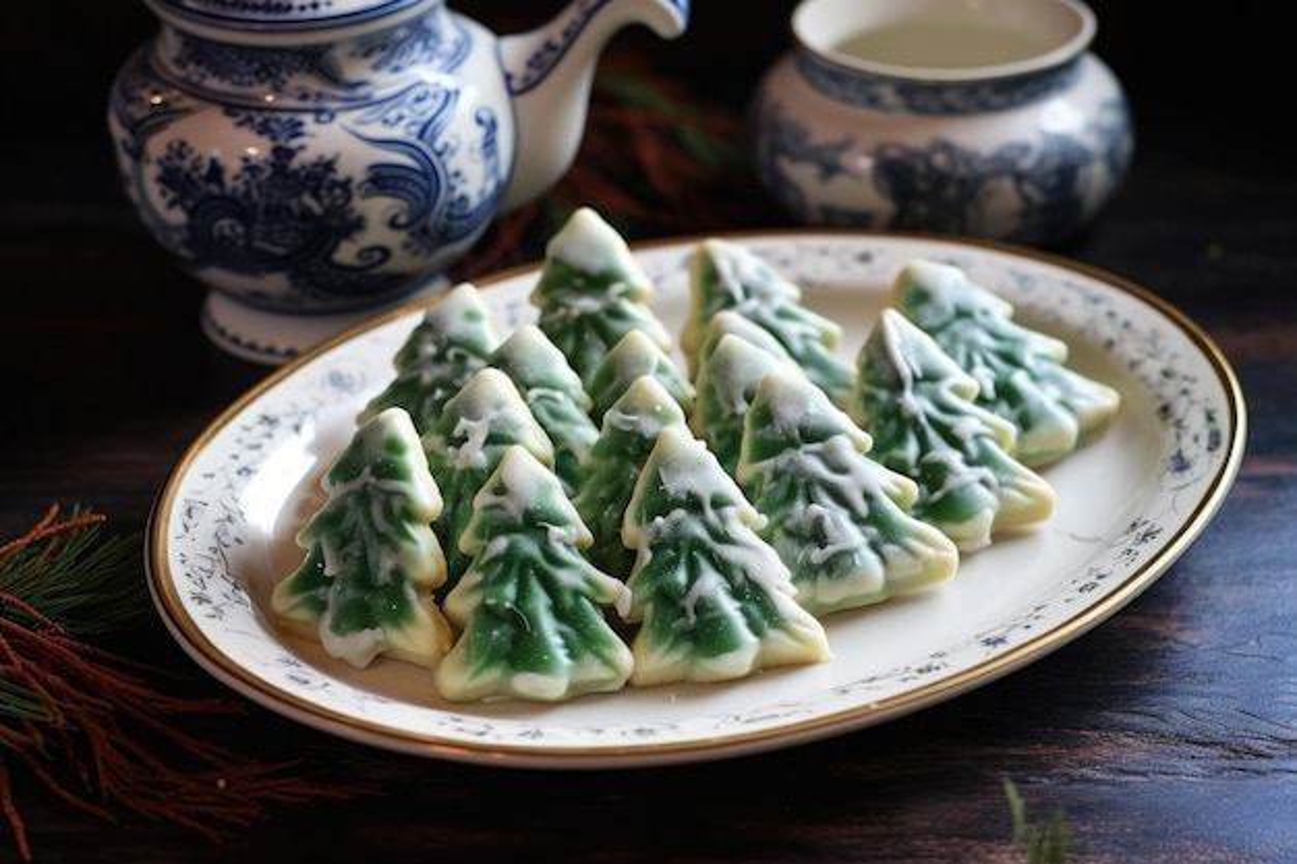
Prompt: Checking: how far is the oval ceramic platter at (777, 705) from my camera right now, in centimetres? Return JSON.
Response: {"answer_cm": 75.6}

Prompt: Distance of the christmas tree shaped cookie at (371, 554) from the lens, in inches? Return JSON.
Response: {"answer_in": 30.7}

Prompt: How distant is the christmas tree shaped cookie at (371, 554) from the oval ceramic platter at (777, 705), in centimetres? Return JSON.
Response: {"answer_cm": 11.5}

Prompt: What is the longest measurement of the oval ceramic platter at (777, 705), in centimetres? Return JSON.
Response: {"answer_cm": 30.0}

